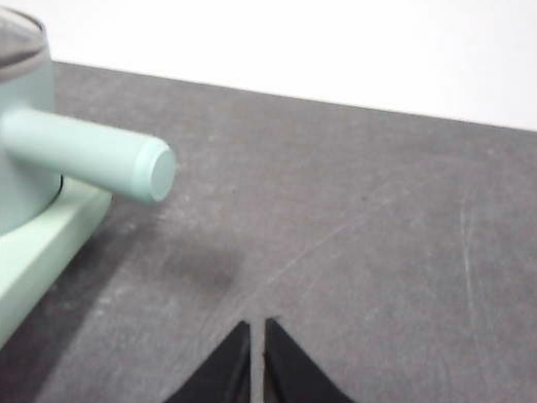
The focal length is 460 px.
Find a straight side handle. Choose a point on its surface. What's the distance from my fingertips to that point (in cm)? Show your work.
Where the fingertips would meet: at (259, 336), depth ≈ 12.3 cm
Straight side handle: at (84, 153), depth ≈ 21.7 cm
Forward = object depth − fingertip depth = 21.7 − 12.3 = 9.4 cm
Right of the fingertips ≈ -8.1 cm
Down from the fingertips ≈ -6.3 cm
Straight-line distance = √(forward² + right² + down²) = √(9.4² + (-8.1)² + (-6.3)²) = 13.9 cm
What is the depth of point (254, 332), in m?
0.289
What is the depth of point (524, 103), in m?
0.673
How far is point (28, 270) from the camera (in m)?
0.237
